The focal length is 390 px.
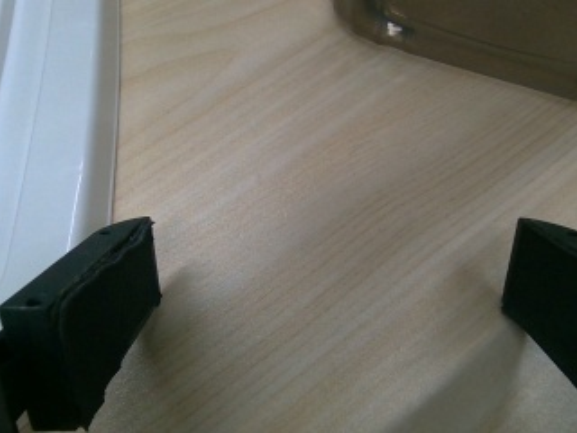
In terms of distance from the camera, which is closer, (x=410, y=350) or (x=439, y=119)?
(x=410, y=350)

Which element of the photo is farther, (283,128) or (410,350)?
(283,128)

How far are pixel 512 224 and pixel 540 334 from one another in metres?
0.04

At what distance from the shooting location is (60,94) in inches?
5.17

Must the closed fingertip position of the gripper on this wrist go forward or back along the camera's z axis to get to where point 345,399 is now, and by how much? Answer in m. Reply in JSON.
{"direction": "back", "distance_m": 0.025}

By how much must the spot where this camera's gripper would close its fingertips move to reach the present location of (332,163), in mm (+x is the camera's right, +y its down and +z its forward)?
(1, -23, 4)

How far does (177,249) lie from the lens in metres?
0.11

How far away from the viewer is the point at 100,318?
0.219 feet

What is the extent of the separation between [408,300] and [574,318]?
3.6cm

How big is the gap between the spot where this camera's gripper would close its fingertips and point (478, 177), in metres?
0.05

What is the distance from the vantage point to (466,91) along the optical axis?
129 millimetres

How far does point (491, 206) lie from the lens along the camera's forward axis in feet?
0.36

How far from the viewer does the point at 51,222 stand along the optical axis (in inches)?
4.33

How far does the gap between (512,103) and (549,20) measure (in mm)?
46

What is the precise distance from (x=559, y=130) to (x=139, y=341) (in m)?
0.14

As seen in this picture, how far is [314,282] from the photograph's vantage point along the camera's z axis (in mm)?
101

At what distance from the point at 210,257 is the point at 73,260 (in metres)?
0.04

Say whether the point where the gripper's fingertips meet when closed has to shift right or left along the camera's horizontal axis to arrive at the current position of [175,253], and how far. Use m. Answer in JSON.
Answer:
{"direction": "left", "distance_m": 0.042}

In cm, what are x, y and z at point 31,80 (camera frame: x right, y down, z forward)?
(-8.8, -4.7, 13.5)

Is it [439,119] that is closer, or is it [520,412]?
[520,412]

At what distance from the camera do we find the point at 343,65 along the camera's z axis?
0.443 ft

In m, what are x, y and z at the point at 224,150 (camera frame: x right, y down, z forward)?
(-0.020, -0.020, 0.120)

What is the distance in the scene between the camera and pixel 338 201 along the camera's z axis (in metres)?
0.11

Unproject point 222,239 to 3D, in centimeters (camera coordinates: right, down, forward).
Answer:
(-1.8, 0.6, 10.7)

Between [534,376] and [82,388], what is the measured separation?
0.310 ft
